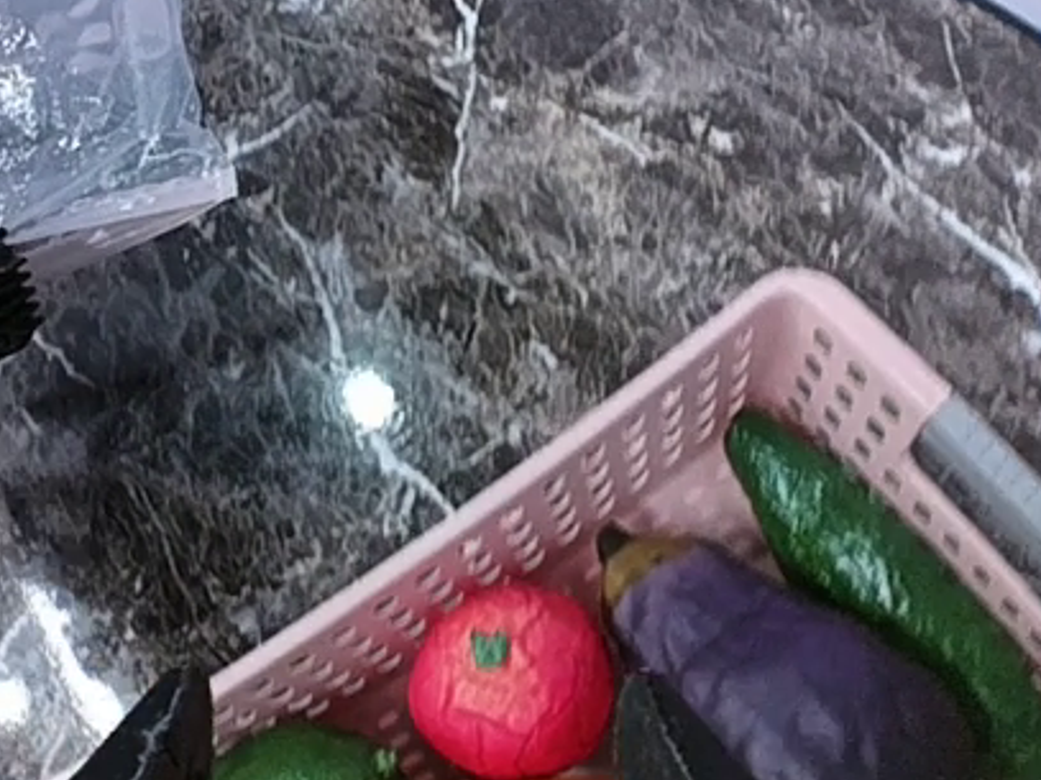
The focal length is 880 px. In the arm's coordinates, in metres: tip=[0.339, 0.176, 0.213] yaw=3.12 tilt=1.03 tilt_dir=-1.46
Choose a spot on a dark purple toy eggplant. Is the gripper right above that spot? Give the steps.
Dark purple toy eggplant: pixel (847, 730)
Going straight down, the gripper lands at: (534, 745)
Error right in the picture: about 0.084 m
Error up in the picture: about -0.006 m
Picture right, in the arm's axes = (cos(yaw), sin(yaw)) = (cos(3.12), sin(3.12)) = (-1.000, 0.022)
Picture up, in the arm's axes = (-sin(yaw), cos(yaw)) = (-0.022, -1.000)
Move = error right * picture right + error up * picture up = 0.084 * (-1.000, 0.022) + (-0.006) * (-0.022, -1.000) = (-0.084, 0.008) m
New position = tip + move = (0.339, 0.176) + (-0.084, 0.008) = (0.255, 0.184) m
Distance to move = sqrt((-0.084)^2 + 0.008^2) = 0.084 m
Lined up (within 0.02 m)? 0.084 >= 0.02, so no
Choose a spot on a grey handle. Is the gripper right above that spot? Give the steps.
Grey handle: pixel (983, 474)
Going straight down, the gripper lands at: (534, 745)
Error right in the picture: about 0.132 m
Error up in the picture: about 0.055 m
Picture right, in the arm's axes = (cos(yaw), sin(yaw)) = (cos(3.12), sin(3.12)) = (-1.000, 0.022)
Picture up, in the arm's axes = (-sin(yaw), cos(yaw)) = (-0.022, -1.000)
Move = error right * picture right + error up * picture up = 0.132 * (-1.000, 0.022) + 0.055 * (-0.022, -1.000) = (-0.133, -0.052) m
New position = tip + move = (0.339, 0.176) + (-0.133, -0.052) = (0.206, 0.124) m
Distance to move = sqrt((-0.133)^2 + (-0.052)^2) = 0.143 m
Lined up (within 0.02 m)? 0.143 >= 0.02, so no
